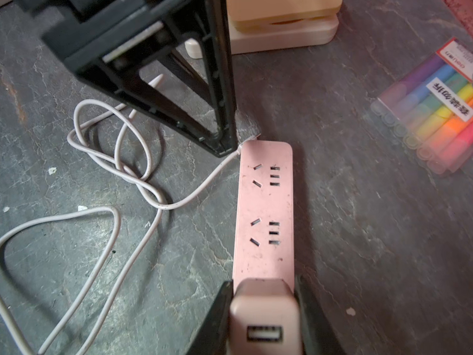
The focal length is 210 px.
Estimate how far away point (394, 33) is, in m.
0.266
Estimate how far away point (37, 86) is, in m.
0.221
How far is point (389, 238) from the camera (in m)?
0.190
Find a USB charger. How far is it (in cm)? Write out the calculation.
Pixel: (265, 317)
Opposite edges: (229, 323), (300, 323)
Apparent size = 300 - 229 = 71 px
Real size ~ 2.4 cm
Distance = focal length * real size / apparent size = 210 * 2.4 / 71 = 7.1 cm
